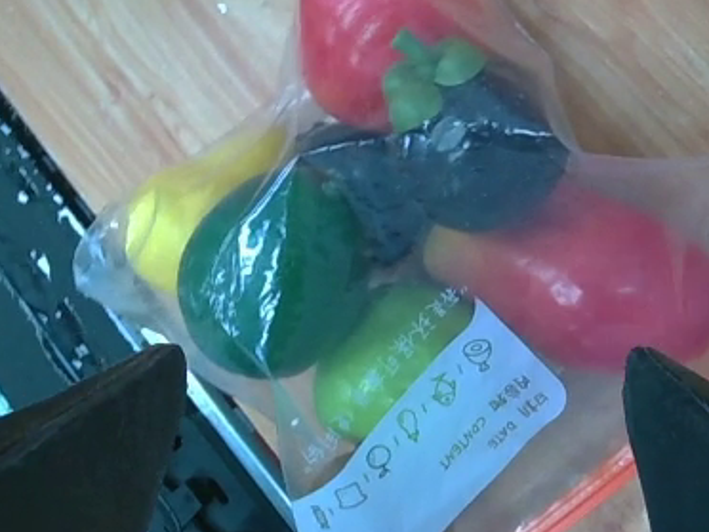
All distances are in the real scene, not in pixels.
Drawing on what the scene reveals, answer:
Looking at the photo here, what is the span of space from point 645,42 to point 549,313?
0.430 ft

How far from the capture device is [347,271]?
256 mm

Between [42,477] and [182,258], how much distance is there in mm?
180

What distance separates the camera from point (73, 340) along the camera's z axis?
450 millimetres

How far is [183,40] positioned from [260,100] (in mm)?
58

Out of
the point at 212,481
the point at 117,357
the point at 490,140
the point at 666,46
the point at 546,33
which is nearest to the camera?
the point at 490,140

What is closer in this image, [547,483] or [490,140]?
[490,140]

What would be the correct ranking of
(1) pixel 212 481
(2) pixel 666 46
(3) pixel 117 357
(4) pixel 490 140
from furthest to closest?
1. (3) pixel 117 357
2. (1) pixel 212 481
3. (2) pixel 666 46
4. (4) pixel 490 140

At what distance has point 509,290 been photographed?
0.865ft

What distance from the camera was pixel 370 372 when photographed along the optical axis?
0.263m

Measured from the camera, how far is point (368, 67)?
275 millimetres

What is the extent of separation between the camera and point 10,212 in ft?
1.537

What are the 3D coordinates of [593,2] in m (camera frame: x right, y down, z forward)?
(0.104, -0.114, 0.312)

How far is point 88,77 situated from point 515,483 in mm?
322

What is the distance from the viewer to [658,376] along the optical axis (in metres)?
0.126

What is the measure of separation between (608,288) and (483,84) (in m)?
0.083

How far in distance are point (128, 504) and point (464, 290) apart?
0.156 m

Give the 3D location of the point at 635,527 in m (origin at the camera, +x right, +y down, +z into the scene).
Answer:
(0.124, 0.115, 0.315)

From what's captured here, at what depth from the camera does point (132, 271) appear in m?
0.322

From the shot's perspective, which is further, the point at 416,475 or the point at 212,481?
the point at 212,481

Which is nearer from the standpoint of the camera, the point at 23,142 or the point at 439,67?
the point at 439,67

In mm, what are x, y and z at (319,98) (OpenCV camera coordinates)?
(-14, -69, 308)

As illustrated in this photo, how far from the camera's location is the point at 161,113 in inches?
16.37
